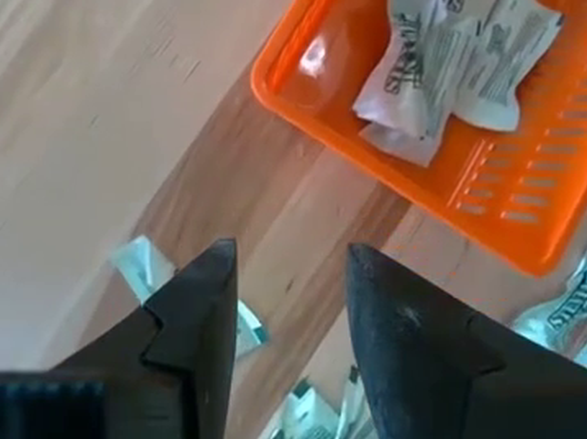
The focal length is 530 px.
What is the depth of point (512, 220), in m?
0.186
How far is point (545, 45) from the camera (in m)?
0.219
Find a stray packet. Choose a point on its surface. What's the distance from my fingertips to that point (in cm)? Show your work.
Where the fingertips would meet: pixel (299, 271), depth ≈ 11.0 cm
Stray packet: pixel (525, 25), depth ≈ 21.9 cm
Forward = object depth - fingertip depth = 21.9 - 11.0 = 10.9 cm
Right of the fingertips ≈ 10.4 cm
Down from the fingertips ≈ -8.3 cm
Straight-line distance = √(forward² + right² + down²) = √(10.9² + 10.4² + (-8.3)²) = 17.2 cm
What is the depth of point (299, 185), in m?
0.213
